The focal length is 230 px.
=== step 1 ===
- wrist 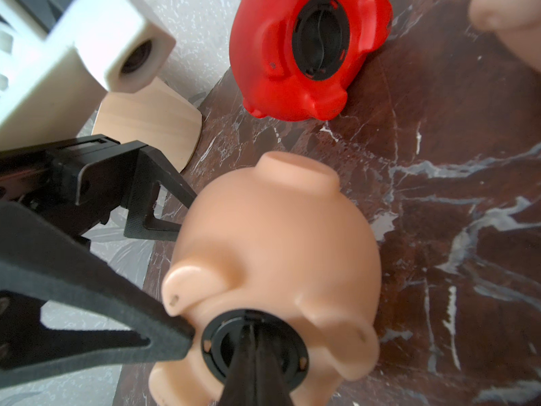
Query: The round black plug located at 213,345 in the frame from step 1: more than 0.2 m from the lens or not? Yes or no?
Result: no
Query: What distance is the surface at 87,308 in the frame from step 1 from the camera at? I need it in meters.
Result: Approximately 0.071 m.
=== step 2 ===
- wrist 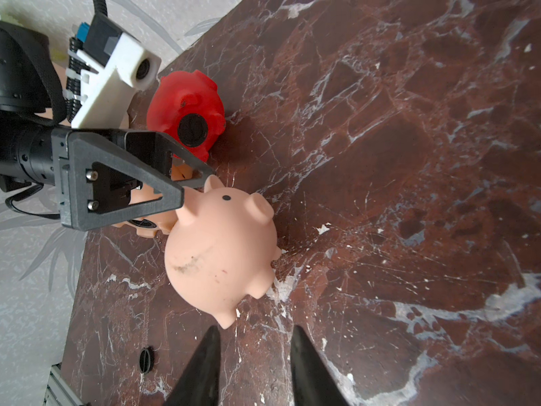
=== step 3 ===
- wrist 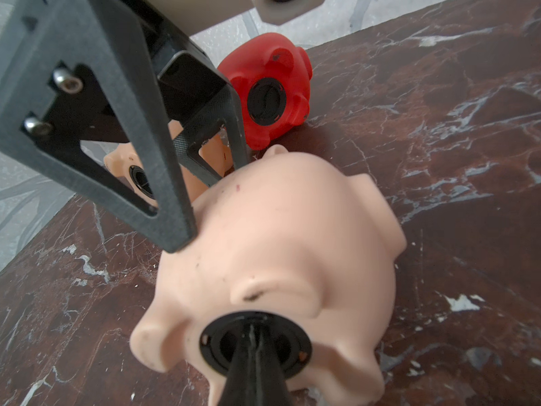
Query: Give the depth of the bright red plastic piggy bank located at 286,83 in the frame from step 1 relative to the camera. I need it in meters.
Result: About 0.156 m from the camera.
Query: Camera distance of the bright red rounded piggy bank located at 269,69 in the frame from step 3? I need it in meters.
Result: 0.227 m.
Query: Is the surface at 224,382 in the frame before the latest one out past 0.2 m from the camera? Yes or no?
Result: yes
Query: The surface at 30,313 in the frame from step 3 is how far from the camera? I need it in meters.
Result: Around 0.287 m.
